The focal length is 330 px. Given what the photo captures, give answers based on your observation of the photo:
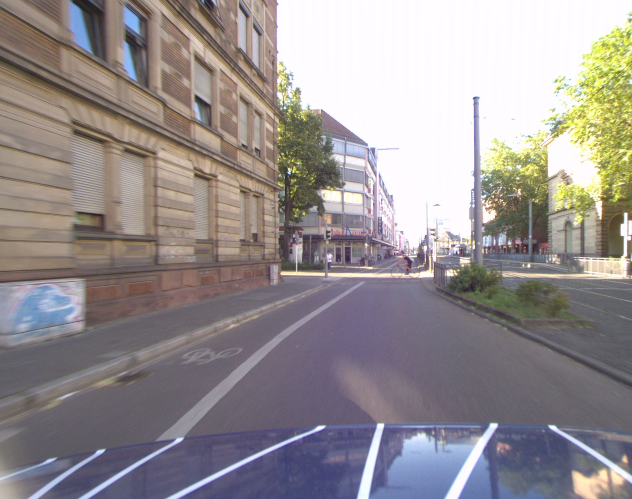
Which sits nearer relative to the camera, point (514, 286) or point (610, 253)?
point (514, 286)

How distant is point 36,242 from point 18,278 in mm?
680

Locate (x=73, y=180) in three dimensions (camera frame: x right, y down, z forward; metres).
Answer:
(-4.87, -1.43, 8.17)

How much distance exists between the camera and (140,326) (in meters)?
8.31

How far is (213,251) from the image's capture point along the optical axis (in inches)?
488

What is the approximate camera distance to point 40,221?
7173mm

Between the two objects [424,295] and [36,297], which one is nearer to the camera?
[36,297]

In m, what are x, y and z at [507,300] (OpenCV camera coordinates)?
(6.04, 1.61, 9.49)

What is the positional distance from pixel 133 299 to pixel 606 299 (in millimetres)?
13996

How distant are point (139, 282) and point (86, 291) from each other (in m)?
1.33

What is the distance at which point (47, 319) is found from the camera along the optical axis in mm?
6691

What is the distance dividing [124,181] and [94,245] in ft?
6.10

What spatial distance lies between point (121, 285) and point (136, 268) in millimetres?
706

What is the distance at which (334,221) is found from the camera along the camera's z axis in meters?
42.5

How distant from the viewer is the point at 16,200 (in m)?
6.87

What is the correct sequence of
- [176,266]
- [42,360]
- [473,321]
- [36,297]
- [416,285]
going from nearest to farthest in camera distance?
[42,360] < [36,297] < [473,321] < [176,266] < [416,285]

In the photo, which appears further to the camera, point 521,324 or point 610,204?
point 610,204

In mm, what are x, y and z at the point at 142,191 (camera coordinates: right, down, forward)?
(-4300, -1475, 9765)

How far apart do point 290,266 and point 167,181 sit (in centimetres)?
2015

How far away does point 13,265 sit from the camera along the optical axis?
682 centimetres

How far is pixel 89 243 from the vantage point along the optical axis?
8.09 meters

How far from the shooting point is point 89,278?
790cm

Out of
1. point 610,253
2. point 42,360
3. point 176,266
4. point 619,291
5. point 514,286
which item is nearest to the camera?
point 42,360
